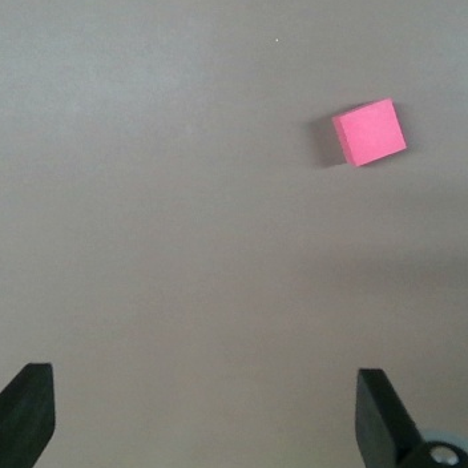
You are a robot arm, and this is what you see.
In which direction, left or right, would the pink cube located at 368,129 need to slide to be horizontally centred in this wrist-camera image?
left
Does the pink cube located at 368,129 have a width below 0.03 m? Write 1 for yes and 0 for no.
0
